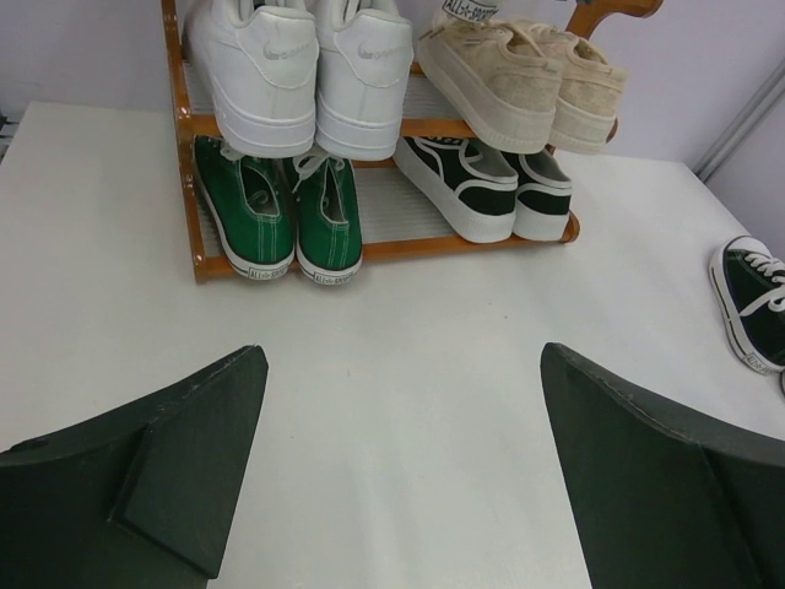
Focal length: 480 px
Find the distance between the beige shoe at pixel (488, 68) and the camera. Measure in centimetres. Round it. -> The depth is 47 centimetres.
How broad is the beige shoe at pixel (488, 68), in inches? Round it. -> 4 inches
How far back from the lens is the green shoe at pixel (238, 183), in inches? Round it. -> I'd say 19 inches.
